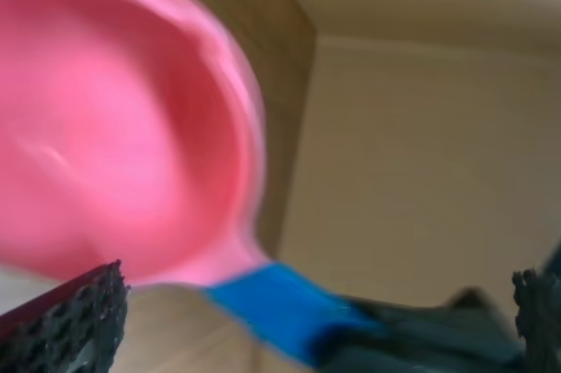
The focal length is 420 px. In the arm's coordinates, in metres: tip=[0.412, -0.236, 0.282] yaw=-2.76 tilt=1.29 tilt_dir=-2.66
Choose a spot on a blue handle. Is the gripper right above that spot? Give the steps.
Blue handle: pixel (292, 312)
Spot straight below the gripper: (249, 273)
Offset right in the picture ≈ 0.002 m
Offset up in the picture ≈ -0.012 m
Picture right, in the arm's axes = (cos(yaw), sin(yaw)) = (cos(-2.76), sin(-2.76)) = (-0.928, -0.372)
Picture up, in the arm's axes = (-sin(yaw), cos(yaw)) = (0.372, -0.928)
Move = offset right × picture right + offset up × picture up = 0.002 × (-0.928, -0.372) + (-0.012) × (0.372, -0.928) = (-0.006, 0.010) m
New position = tip + move = (0.412, -0.236) + (-0.006, 0.010) = (0.406, -0.226) m
Distance to move = √((-0.006)² + 0.010²) = 0.012 m
Lined up (within 0.02 m)? 0.012 < 0.02, so yes
